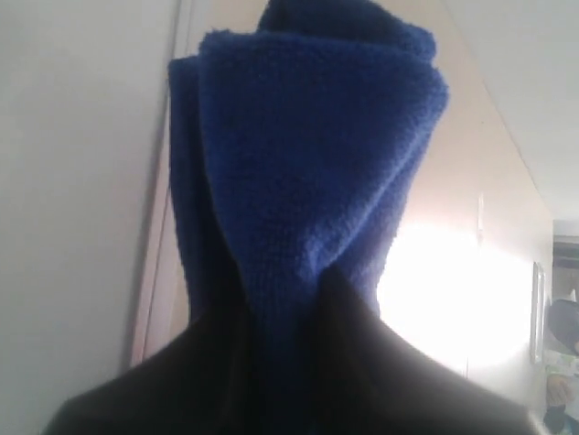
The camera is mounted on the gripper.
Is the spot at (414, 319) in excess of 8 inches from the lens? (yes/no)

Yes

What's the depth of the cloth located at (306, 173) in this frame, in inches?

4.1 inches

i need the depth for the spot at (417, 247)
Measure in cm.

40.0 centimeters

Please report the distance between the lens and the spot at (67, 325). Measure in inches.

5.4 inches

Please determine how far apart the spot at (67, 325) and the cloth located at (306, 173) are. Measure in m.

0.088 meters

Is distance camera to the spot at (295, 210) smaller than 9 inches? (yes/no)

Yes

